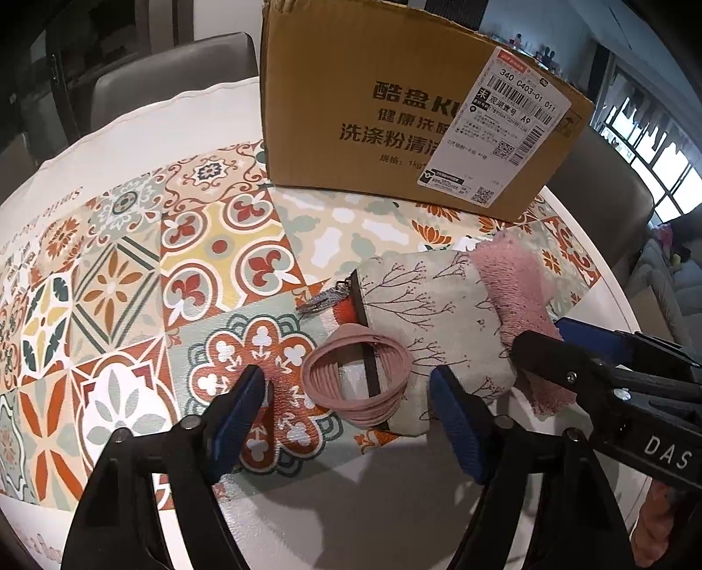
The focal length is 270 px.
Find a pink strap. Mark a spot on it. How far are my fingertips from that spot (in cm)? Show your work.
Where the fingertips would meet: pixel (347, 368), depth ~ 13.1 cm
Pink strap: pixel (320, 372), depth ~ 12.2 cm
Forward = object depth - fingertip depth = 12.2 - 13.1 = -0.9 cm
Right of the fingertips ~ -1.3 cm
Down from the fingertips ~ 0.0 cm
Distance = sqrt(forward**2 + right**2 + down**2) = sqrt((-0.9)**2 + (-1.3)**2 + 0.0**2) = 1.6 cm
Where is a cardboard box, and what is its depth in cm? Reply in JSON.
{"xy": [354, 74], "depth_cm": 11.2}
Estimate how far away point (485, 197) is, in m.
0.194
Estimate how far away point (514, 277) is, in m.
0.124
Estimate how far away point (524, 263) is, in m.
0.126
